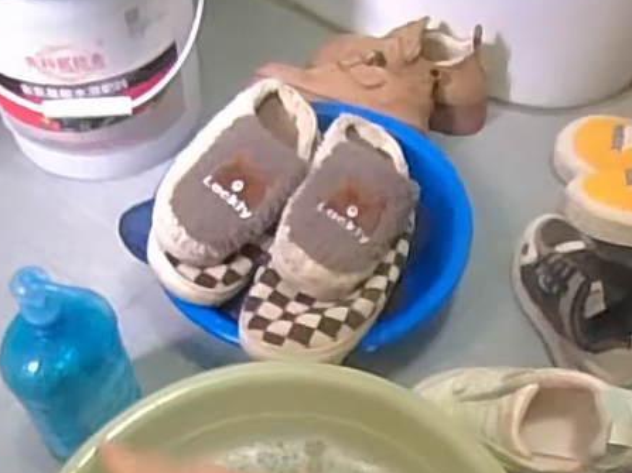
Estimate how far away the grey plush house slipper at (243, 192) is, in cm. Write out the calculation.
Edge pixels: (284, 83), (172, 295)
True span across the view ≈ 24.7 cm
Apparent span = √((284 - 172)² + (295 - 83)²) = 240 px
Focal length ≈ 820 px
Distance = focal length × true span / apparent span = 820 × 24.7 / 240 = 84.4 cm
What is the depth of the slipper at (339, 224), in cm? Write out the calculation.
Edge pixels: (380, 126), (268, 360)
True span across the view ≈ 25.8 cm
Apparent span = √((380 - 268)² + (360 - 126)²) = 259 px
Distance = focal length × true span / apparent span = 820 × 25.8 / 259 = 81.7 cm
